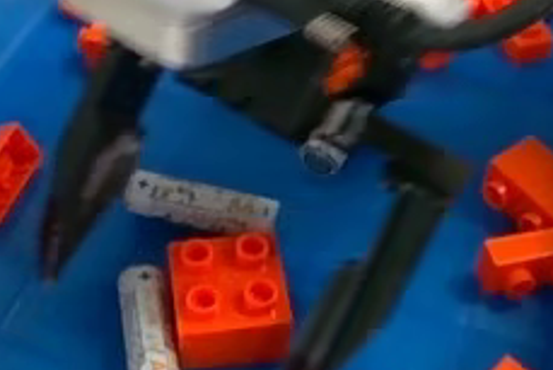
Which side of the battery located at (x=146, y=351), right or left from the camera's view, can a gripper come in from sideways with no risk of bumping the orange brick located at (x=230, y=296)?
left

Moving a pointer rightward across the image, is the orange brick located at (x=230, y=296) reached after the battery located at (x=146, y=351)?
yes

